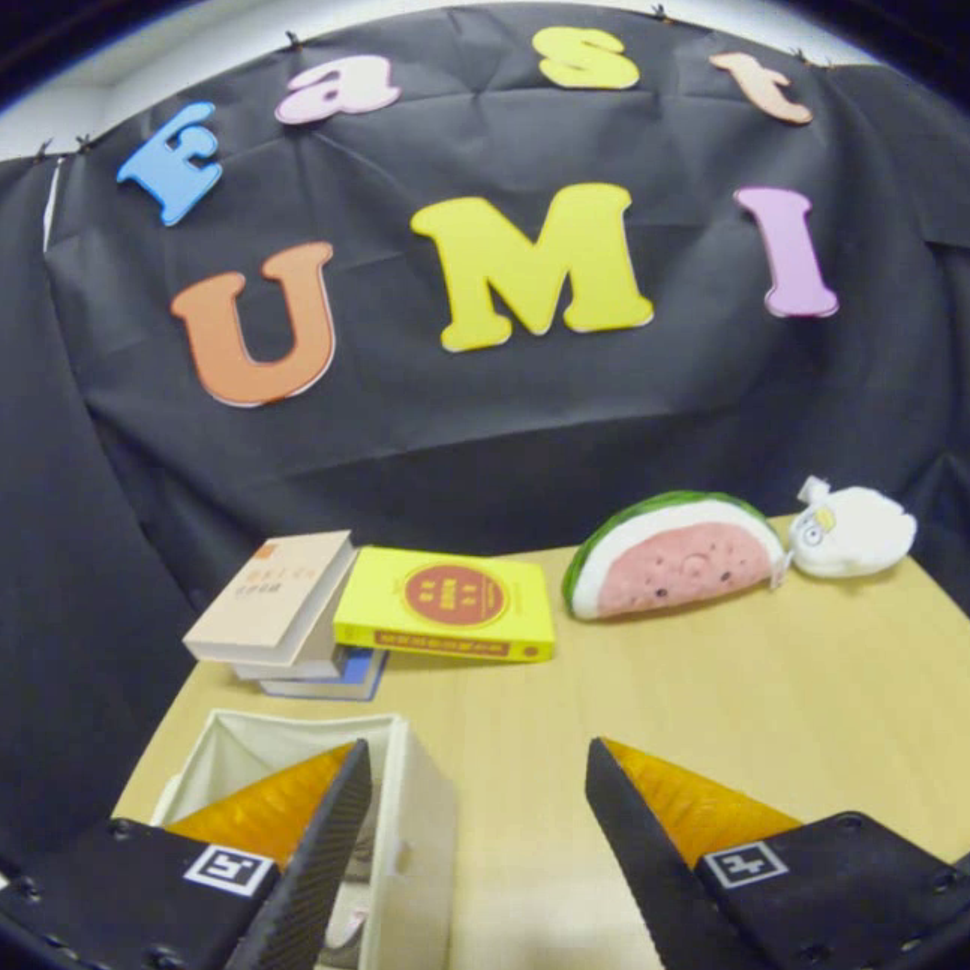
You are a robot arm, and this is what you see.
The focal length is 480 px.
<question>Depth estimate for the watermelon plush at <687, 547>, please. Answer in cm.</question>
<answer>56.9</answer>
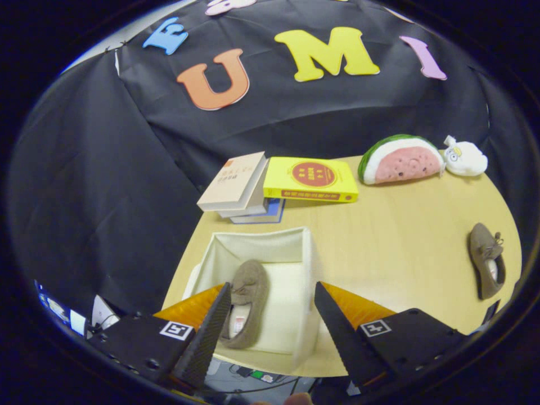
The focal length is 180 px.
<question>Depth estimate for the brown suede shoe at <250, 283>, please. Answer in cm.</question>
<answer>34.1</answer>
